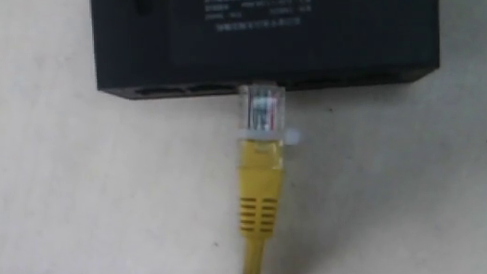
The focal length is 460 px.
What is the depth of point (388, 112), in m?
0.128
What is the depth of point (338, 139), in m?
0.130
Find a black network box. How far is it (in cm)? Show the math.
Pixel: (168, 42)
Endpoints: (95, 44), (439, 44)
Size in pixels = 439 − 95 = 344 px
Physical size ≈ 7.9 cm
Distance = focal length × physical size ÷ size in pixels = 460 × 7.9 ÷ 344 = 10.6 cm
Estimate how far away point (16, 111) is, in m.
0.140
